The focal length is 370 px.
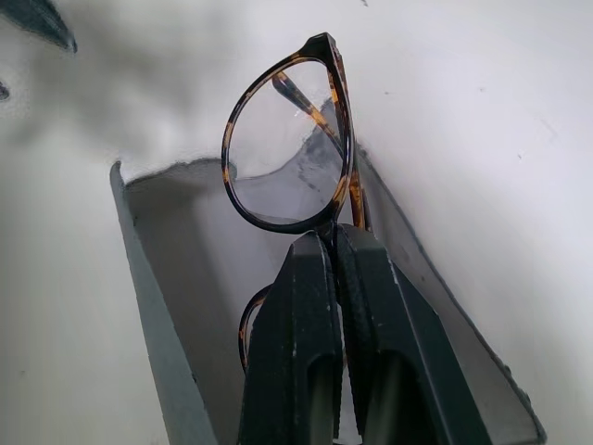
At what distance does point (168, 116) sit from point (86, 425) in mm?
159

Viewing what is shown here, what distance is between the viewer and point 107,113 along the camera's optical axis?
8.30 inches

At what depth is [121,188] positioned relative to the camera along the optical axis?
0.182 metres

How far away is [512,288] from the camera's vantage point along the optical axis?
175 mm

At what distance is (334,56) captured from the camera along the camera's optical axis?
10.6cm

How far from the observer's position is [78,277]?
0.521 feet

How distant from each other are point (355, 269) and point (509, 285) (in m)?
0.141

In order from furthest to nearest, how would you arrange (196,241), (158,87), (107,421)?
(158,87) > (196,241) > (107,421)

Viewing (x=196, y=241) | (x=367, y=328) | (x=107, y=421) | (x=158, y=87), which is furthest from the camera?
(x=158, y=87)

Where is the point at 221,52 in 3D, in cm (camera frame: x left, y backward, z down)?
(4.7, -24.7, -11.6)

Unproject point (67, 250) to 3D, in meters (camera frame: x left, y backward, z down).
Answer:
(0.102, -0.165, 0.013)

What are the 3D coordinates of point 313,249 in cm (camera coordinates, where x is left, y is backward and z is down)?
(-0.5, -8.1, 0.6)

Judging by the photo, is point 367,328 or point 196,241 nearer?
point 367,328

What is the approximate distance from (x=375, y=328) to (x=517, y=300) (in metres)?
0.147

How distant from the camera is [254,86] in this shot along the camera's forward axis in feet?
0.442

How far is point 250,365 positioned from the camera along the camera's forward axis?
60 mm

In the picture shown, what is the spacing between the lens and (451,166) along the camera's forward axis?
212 millimetres

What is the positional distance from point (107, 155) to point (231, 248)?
0.088 metres

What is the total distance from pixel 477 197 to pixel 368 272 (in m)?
0.161

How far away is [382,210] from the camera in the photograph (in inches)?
7.40

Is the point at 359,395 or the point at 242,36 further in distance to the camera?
the point at 242,36

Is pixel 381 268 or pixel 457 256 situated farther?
pixel 457 256
